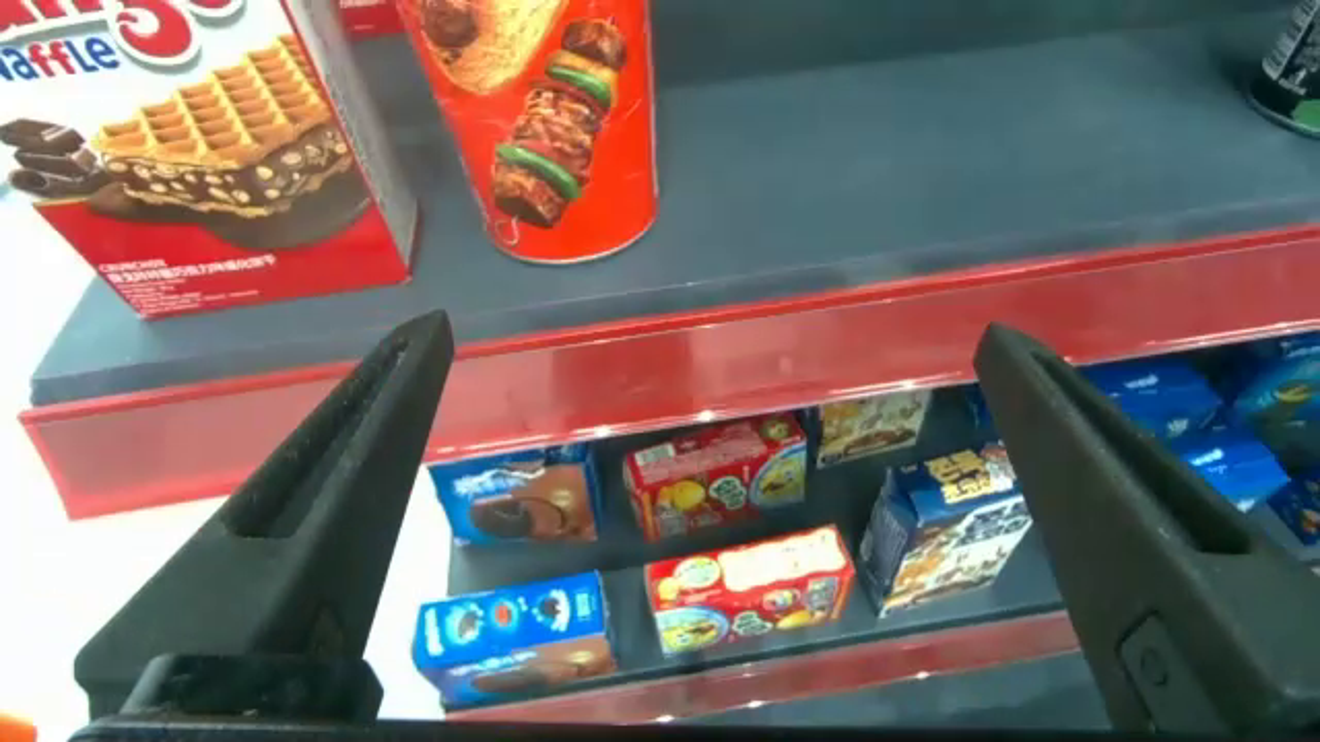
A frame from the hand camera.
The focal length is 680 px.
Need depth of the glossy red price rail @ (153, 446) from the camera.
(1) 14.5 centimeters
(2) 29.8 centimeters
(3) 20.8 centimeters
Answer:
(3) 20.8 centimeters
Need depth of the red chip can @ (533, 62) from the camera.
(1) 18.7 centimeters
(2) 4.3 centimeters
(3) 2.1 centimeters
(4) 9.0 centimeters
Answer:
(1) 18.7 centimeters
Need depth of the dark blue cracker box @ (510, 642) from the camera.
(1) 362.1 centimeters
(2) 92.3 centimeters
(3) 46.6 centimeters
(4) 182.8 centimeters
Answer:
(3) 46.6 centimeters
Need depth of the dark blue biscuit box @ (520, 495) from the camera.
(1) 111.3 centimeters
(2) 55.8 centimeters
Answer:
(2) 55.8 centimeters
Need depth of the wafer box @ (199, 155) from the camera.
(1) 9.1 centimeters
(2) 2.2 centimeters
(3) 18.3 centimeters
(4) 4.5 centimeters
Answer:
(3) 18.3 centimeters
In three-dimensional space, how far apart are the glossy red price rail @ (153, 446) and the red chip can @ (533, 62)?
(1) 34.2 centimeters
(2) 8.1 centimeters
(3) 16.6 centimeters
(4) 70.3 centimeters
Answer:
(3) 16.6 centimeters
